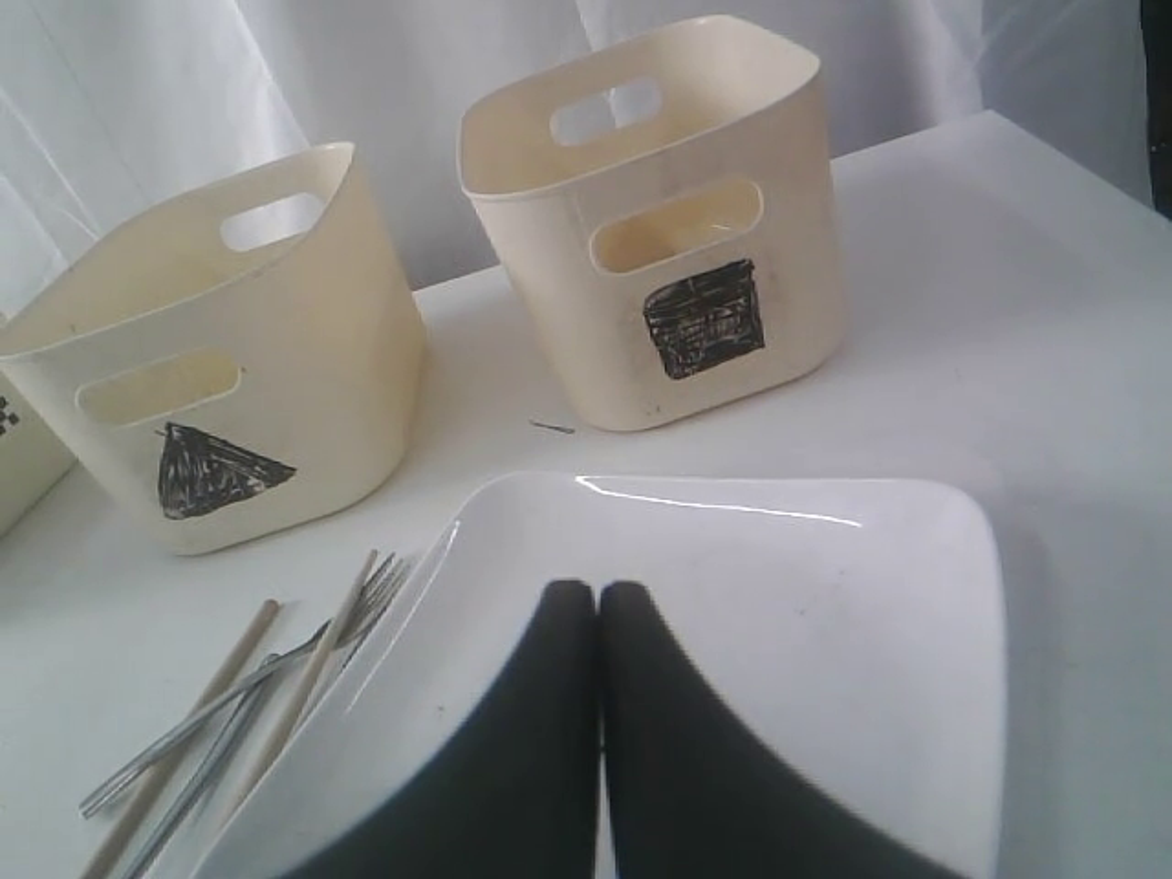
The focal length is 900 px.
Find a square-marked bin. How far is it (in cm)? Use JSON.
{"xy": [698, 224], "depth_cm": 55.7}
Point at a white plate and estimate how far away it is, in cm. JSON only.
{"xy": [835, 605], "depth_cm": 29.7}
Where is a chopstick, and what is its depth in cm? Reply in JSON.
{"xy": [143, 797], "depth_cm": 32.8}
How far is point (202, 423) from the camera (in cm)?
41.2
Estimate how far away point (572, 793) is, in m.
0.07
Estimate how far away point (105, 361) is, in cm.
39.5
